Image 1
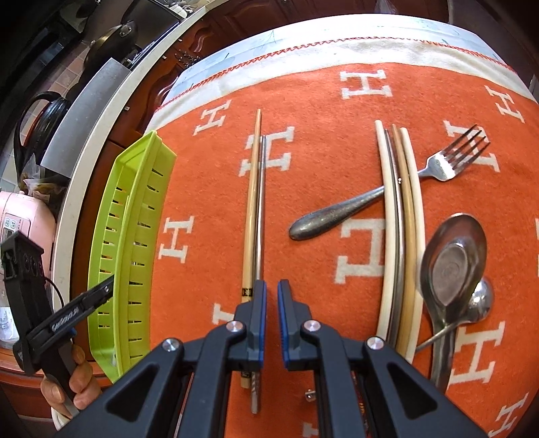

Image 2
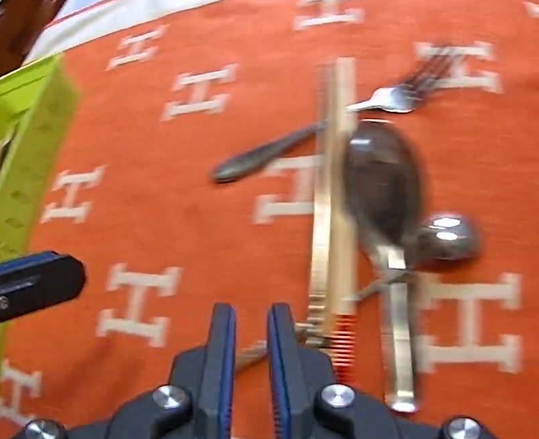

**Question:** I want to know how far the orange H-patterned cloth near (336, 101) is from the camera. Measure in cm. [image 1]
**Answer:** 14.4 centimetres

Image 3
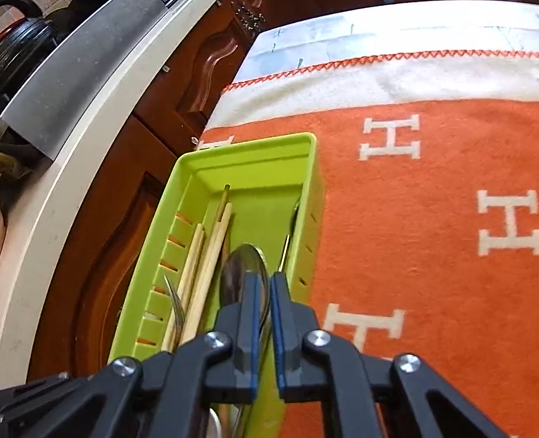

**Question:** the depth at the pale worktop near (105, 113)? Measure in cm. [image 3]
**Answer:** 27.2 centimetres

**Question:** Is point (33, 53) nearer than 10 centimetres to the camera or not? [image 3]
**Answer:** No

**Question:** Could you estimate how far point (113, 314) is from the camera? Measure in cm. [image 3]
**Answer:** 30.5 centimetres

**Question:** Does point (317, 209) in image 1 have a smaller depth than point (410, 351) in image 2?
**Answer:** Yes

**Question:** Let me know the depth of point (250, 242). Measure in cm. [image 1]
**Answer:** 14.2 centimetres

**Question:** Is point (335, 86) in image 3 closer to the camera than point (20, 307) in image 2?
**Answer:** No

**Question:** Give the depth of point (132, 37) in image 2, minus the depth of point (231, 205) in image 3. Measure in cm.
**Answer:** 11.1 centimetres

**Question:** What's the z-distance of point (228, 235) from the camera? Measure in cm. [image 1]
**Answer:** 15.8 centimetres

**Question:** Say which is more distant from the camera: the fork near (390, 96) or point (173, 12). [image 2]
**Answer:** Point (173, 12)

